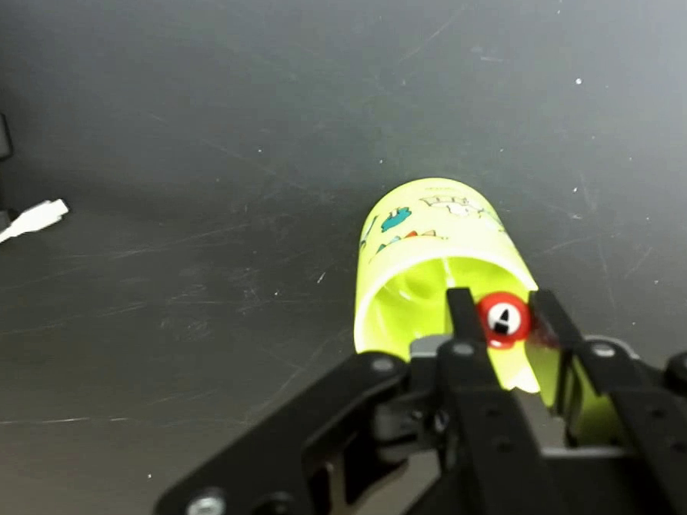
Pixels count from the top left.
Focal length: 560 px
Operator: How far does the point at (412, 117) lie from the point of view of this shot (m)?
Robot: 0.299
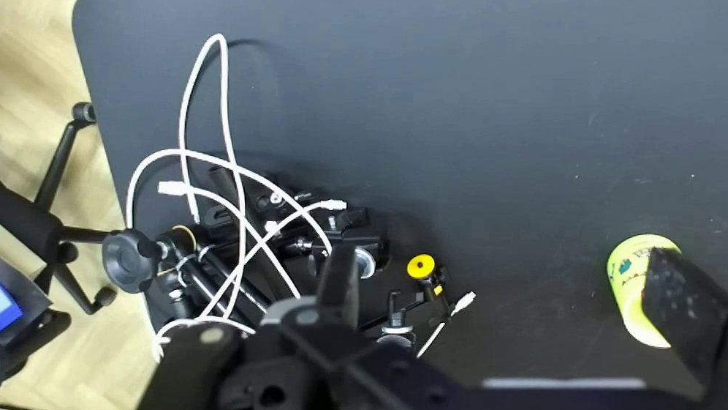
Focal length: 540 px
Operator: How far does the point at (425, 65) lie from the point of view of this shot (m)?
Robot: 0.575
